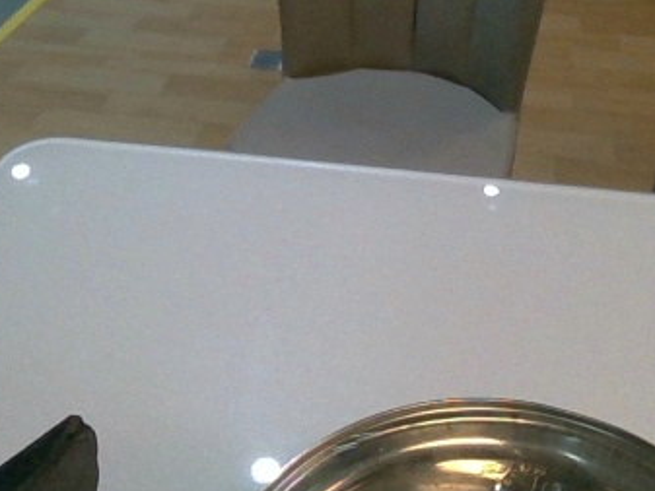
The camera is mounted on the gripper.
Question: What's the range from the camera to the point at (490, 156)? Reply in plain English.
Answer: Seen from the camera, the point at (490, 156) lies at a depth of 48.9 inches.

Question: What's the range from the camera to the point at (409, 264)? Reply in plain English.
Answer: Seen from the camera, the point at (409, 264) lies at a depth of 25.0 inches.

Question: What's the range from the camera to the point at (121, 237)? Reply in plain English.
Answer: Seen from the camera, the point at (121, 237) lies at a depth of 26.5 inches.

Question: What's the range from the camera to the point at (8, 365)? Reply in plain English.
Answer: Seen from the camera, the point at (8, 365) lies at a depth of 22.3 inches.

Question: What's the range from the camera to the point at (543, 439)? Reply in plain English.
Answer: Seen from the camera, the point at (543, 439) lies at a depth of 13.3 inches.

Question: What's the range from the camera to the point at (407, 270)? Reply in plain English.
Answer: Seen from the camera, the point at (407, 270) lies at a depth of 24.9 inches.

